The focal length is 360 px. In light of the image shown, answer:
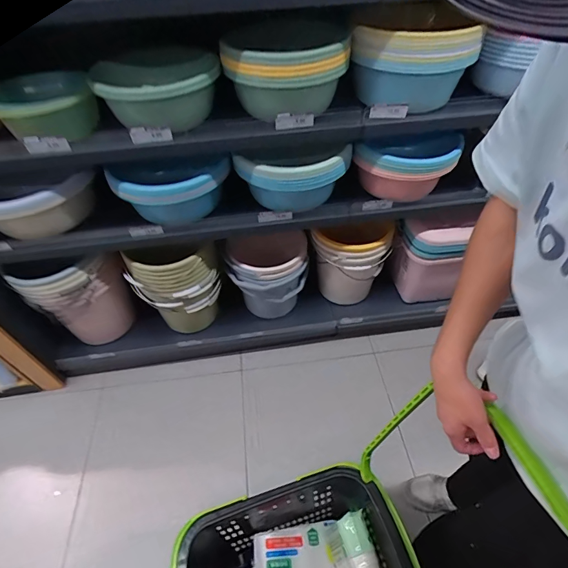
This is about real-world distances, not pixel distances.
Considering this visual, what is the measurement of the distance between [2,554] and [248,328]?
3.971 feet

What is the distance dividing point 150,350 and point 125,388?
0.191m

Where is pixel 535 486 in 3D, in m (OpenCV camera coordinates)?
(0.346, 0.280, 0.501)

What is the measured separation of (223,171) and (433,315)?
3.844 feet

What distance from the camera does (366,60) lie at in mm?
942

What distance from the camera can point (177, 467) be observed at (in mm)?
1420

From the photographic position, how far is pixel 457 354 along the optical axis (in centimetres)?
50.7

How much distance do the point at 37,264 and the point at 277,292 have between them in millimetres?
867

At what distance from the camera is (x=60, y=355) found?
1.581 metres

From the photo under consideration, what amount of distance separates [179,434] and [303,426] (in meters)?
0.509

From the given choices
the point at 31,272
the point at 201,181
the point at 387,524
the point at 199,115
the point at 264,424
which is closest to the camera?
the point at 387,524

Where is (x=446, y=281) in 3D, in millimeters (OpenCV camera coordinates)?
(687, -12, 1533)

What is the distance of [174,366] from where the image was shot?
171.3 cm

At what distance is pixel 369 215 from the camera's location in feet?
4.099

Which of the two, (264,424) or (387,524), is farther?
(264,424)

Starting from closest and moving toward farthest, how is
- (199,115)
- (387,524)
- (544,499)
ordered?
1. (544,499)
2. (387,524)
3. (199,115)

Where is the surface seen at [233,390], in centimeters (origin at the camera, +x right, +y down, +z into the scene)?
(-22.5, 47.8, 163.6)

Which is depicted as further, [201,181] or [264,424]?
[264,424]

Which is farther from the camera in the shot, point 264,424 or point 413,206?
point 264,424

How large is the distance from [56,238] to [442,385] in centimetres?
120.3

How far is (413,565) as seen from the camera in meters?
0.822

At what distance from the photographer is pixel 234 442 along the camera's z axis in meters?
1.521

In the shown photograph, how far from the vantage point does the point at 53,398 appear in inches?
66.94
